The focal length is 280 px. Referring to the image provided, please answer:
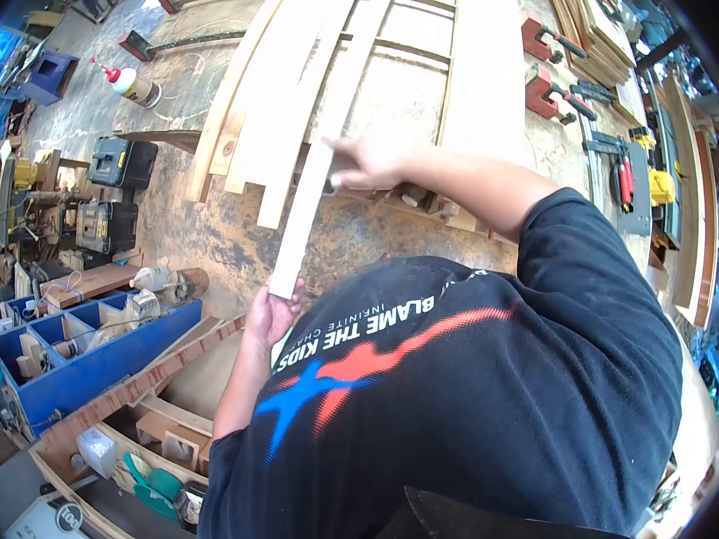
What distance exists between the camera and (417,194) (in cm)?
107.4

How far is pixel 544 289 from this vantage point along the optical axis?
0.718 feet

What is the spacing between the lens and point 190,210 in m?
1.371

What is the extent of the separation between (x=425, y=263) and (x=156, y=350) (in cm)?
120.3

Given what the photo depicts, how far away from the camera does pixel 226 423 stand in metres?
0.362

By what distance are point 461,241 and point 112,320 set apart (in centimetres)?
169.1

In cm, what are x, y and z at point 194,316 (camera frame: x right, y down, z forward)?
(-89.4, 25.2, 130.4)

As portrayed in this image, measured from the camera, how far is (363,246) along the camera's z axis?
1.406 metres

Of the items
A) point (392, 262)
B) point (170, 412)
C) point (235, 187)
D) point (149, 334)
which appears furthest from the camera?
point (149, 334)

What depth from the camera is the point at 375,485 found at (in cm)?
13.9

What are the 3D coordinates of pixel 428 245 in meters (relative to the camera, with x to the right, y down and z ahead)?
(0.357, -0.124, 1.399)

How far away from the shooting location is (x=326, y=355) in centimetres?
26.9

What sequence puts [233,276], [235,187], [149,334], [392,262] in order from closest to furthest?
[392,262]
[235,187]
[149,334]
[233,276]

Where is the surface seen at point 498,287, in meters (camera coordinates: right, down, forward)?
(0.131, 0.015, 0.235)

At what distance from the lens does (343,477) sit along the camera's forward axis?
0.152 m

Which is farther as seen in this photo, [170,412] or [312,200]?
[170,412]

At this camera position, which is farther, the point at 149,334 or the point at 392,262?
the point at 149,334

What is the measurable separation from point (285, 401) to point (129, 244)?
6.188 feet

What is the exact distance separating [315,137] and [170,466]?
0.899 metres

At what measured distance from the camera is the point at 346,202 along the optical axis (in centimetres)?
137.9

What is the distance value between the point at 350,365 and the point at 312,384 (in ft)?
0.132

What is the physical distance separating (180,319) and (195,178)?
3.287 feet

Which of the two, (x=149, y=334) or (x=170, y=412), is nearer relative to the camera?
(x=170, y=412)
